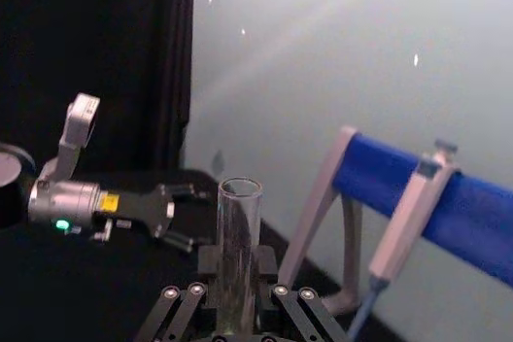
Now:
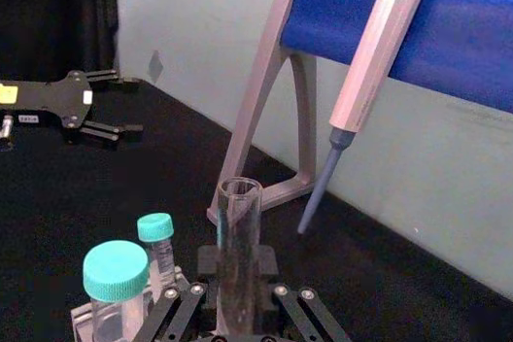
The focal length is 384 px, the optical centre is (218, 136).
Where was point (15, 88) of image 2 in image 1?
[116, 197]
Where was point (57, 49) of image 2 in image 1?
[134, 137]
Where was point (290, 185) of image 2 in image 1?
[336, 302]
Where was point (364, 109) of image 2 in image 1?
[400, 262]
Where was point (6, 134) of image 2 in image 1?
[107, 237]
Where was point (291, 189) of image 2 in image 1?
[337, 306]
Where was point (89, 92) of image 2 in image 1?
[172, 205]
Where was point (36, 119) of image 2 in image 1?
[129, 224]
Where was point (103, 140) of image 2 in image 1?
[180, 250]
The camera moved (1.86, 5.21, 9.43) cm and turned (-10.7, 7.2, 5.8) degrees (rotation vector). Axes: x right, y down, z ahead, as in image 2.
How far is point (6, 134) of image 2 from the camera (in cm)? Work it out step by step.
Same point in image 1: (107, 237)
Lens distortion: small
Without the rotation = (107, 237) rotated by (10.7, -7.2, -5.8) degrees = (65, 179)
Shift in x = 65 - 6 = 59 px
Pixels from centre = 65 - 218 = -153 px
Depth = (focal length · move right - pixels from centre · move ahead) / shift = (384 · 1.86 - (-153) · 9.43) / 59 = (714.24 - (-1442.79)) / 59 = 2157.03 / 59 = 36.6 cm
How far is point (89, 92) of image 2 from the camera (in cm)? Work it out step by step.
Same point in image 1: (172, 205)
Lens distortion: small
Without the rotation = (172, 205) rotated by (10.7, -7.2, -5.8) degrees = (127, 140)
Shift in y = 140 - 92 = 48 px
Pixels from centre = 140 - 136 = 4 px
Depth = (focal length · move down - pixels from centre · move ahead) / shift = (384 · 5.21 - 4 · 9.43) / 48 = (2000.64 - 37.72) / 48 = 1962.92 / 48 = 40.9 cm
